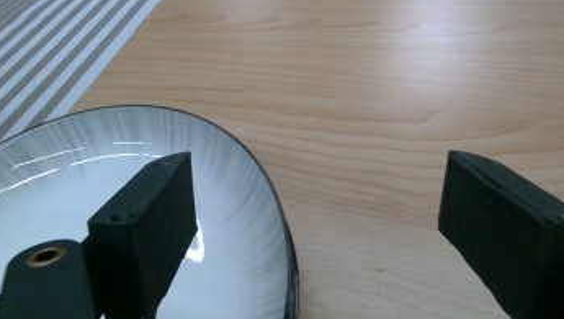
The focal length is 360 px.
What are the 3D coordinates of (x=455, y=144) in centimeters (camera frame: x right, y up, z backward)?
(10.2, 0.9, -20.5)

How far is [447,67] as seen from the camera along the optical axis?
245 mm

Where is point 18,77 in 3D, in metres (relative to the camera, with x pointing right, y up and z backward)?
(-0.225, 0.070, -0.304)

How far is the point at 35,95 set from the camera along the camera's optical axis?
0.285m

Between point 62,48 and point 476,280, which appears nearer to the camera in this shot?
point 476,280

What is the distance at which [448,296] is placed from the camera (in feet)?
0.515

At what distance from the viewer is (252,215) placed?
0.153 meters

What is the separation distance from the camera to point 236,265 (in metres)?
0.158

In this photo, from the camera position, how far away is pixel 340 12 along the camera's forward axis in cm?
30.4

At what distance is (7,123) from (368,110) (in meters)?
0.265

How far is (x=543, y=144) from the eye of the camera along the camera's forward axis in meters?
0.197

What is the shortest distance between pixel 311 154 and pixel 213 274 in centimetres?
8.9

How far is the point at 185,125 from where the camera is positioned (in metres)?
0.176

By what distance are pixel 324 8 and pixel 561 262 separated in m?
0.290

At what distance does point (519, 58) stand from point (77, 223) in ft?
0.965

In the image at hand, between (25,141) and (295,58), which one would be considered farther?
(295,58)

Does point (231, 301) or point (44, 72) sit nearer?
point (231, 301)
